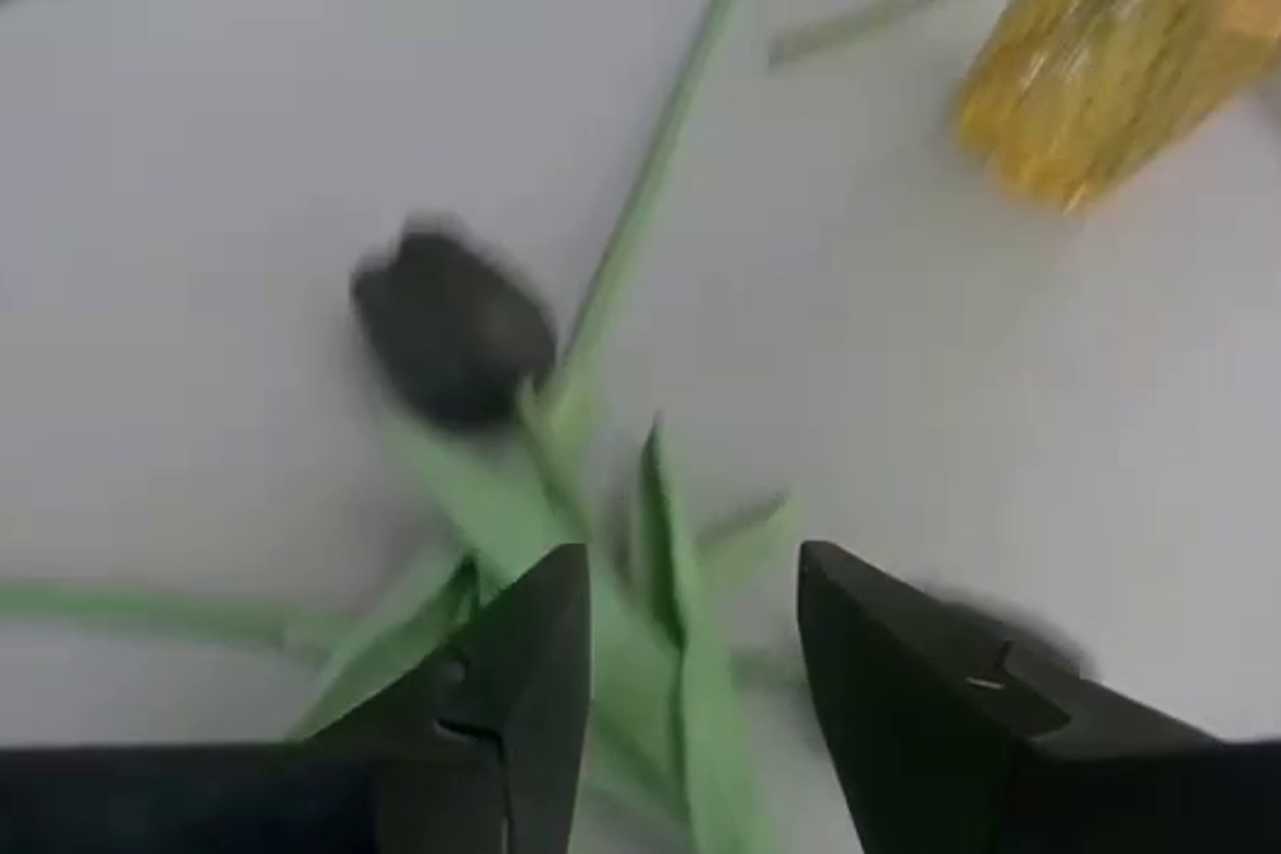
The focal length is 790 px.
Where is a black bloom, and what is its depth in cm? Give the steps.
Pixel: (452, 326)
Opposite edges: (378, 258), (516, 396)
Span in pixels = sqrt((516 - 378)^2 + (396 - 258)^2) = 195 px
True span ≈ 4.2 cm
Depth = focal length * true span / span in pixels = 790 * 4.2 / 195 = 17.0 cm
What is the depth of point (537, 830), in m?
0.08
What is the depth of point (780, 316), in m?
0.21
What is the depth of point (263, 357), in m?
0.17
